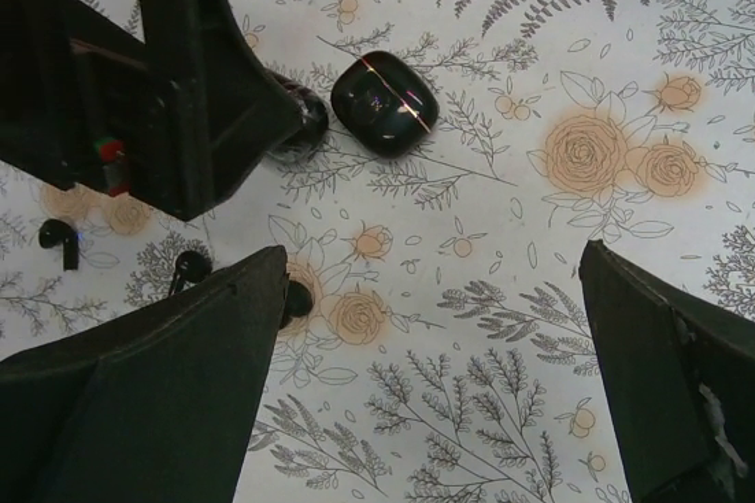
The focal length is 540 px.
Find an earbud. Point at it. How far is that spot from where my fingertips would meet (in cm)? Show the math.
Where the fingertips would meet: at (433, 259), depth ≈ 14.9 cm
Earbud: at (56, 232), depth ≈ 29.8 cm
Forward = object depth − fingertip depth = 29.8 − 14.9 = 14.9 cm
Right of the fingertips ≈ -21.2 cm
Down from the fingertips ≈ 0.5 cm
Distance = √(forward² + right² + down²) = √(14.9² + (-21.2)² + 0.5²) = 25.9 cm
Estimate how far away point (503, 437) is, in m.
0.257
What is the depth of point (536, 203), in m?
0.271
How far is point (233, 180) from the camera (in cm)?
20.3
